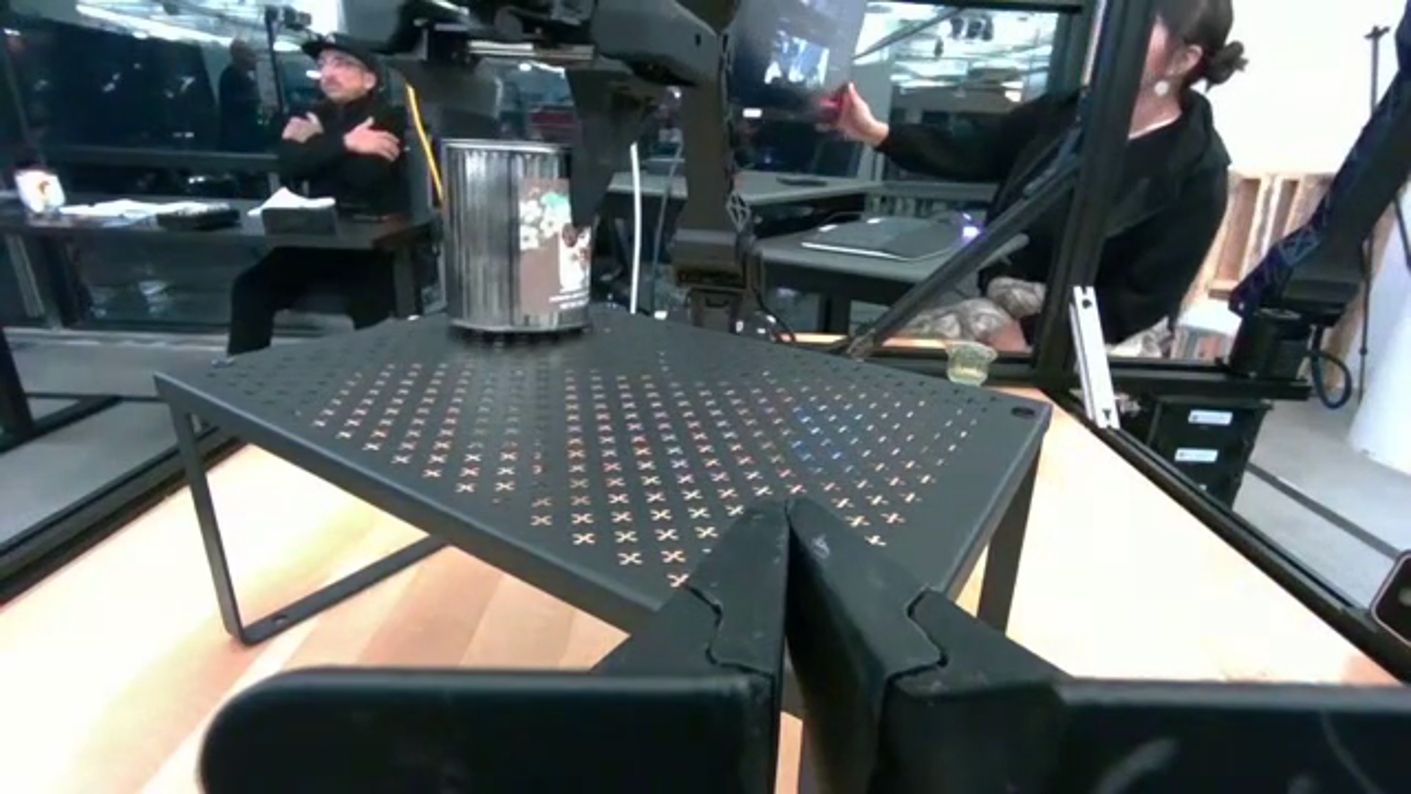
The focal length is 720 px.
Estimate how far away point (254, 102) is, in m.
3.26
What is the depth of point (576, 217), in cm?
35.1
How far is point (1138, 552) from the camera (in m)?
0.49
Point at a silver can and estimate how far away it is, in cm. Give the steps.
Location: (514, 234)
Edges: (514, 141), (518, 335)
Size in pixels = sqrt((518 - 514)**2 + (335 - 141)**2) = 194 px
True size ~ 9.1 cm
Distance from the camera = focal length * true size / size in pixels = 720 * 9.1 / 194 = 33.8 cm
